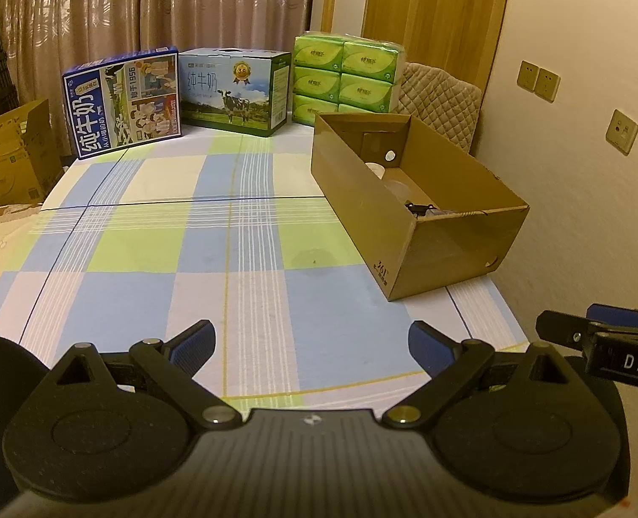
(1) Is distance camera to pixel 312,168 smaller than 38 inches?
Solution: yes
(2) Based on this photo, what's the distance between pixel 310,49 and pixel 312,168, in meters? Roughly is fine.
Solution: 0.34 meters
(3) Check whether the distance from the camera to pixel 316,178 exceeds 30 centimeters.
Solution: yes
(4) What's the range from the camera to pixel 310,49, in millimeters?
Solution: 648 millimeters
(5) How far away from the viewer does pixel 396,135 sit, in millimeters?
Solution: 605 millimeters
